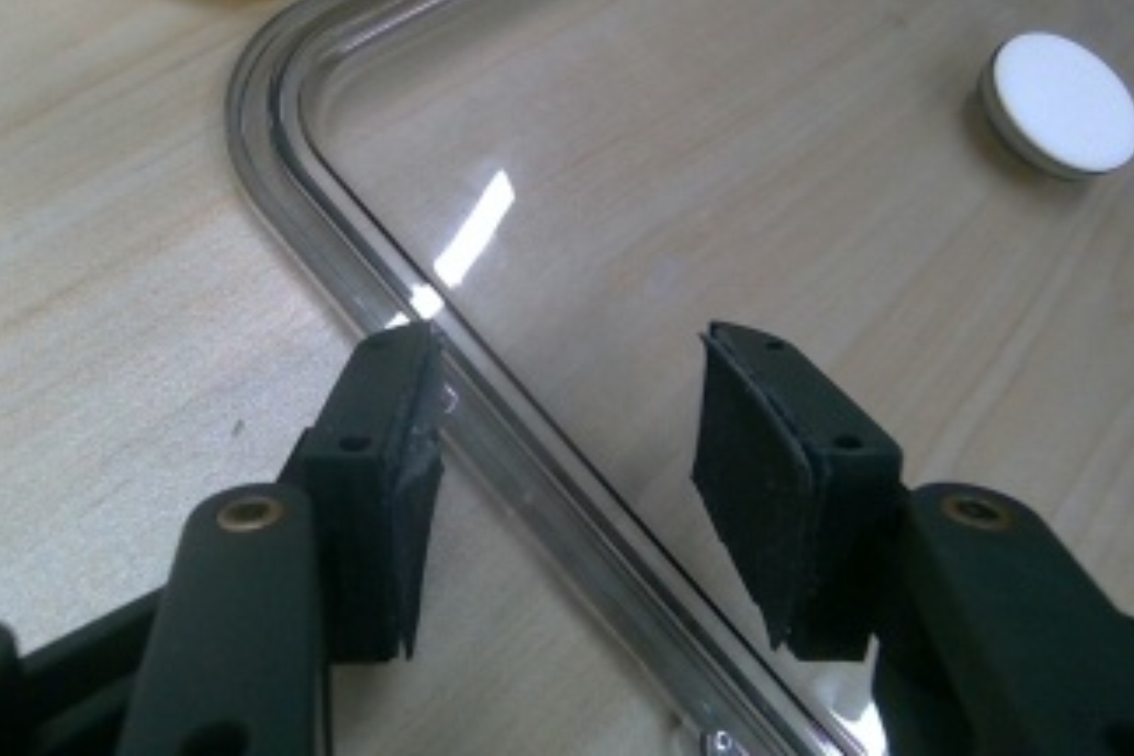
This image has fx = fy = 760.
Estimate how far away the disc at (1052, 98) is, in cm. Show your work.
Actual span ≈ 3.8 cm
Opposite edges: (1000, 46), (1121, 167)
Span in pixels = √((1121 − 1000)² + (167 − 46)²) = 171 px
Depth = focal length × actual span / span in pixels = 760 × 3.8 / 171 = 16.9 cm
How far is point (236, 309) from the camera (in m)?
0.114
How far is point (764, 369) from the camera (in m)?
0.080
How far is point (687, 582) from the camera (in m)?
0.114
